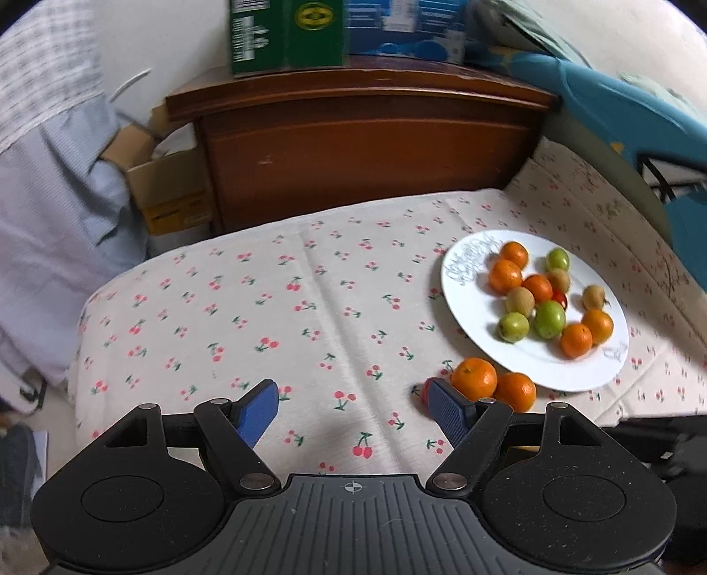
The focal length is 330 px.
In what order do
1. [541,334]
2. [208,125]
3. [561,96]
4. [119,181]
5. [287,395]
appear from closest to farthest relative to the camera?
[287,395] → [541,334] → [208,125] → [561,96] → [119,181]

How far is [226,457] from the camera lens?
0.229 ft

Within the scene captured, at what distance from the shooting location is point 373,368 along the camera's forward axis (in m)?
0.239

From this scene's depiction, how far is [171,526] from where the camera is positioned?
1.60 inches

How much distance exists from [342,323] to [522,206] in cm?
32.6

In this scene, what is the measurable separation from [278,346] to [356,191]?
23.3 cm

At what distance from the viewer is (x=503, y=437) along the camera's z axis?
0.258 ft

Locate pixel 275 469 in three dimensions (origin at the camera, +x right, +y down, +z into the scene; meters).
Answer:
(-0.049, 0.103, 0.185)

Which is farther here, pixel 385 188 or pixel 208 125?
pixel 385 188

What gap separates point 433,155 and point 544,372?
0.292 meters

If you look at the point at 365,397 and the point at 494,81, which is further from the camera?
the point at 494,81

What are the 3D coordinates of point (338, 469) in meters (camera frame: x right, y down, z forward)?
(-0.010, 0.102, 0.188)

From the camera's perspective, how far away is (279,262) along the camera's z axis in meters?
0.314

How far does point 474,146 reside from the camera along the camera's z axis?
14.97 inches

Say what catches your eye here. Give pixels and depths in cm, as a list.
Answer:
- green box (287, 35): 22.9 cm
- brown wooden cabinet (366, 150): 35.4 cm

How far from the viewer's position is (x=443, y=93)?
0.303 meters

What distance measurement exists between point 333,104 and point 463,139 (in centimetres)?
17.6

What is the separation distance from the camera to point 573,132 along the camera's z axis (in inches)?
13.08
